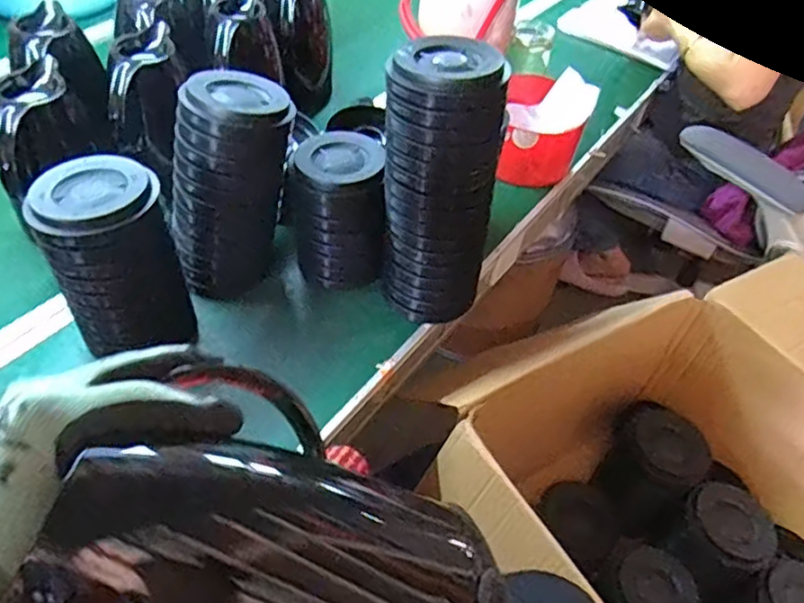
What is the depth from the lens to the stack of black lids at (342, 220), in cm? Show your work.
Edge pixels: (337, 130), (336, 289)
Physical size across the view ≈ 20.5 cm
Size in the image = √((337 - 336)² + (289 - 130)²) = 159 px
Focal length ≈ 630 px
Distance = focal length · physical size / size in the image = 630 · 20.5 / 159 = 81.2 cm
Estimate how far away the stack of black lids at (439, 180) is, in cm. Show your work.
Edge pixels: (448, 35), (444, 324)
Physical size across the view ≈ 33.7 cm
Size in the image = √((448 - 444)² + (324 - 35)²) = 289 px
Distance = focal length · physical size / size in the image = 630 · 33.7 / 289 = 73.5 cm
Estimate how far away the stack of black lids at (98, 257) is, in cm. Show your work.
Edge pixels: (80, 158), (131, 350)
Physical size across the view ≈ 21.2 cm
Size in the image = √((131 - 80)² + (350 - 158)²) = 199 px
Distance = focal length · physical size / size in the image = 630 · 21.2 / 199 = 67.1 cm
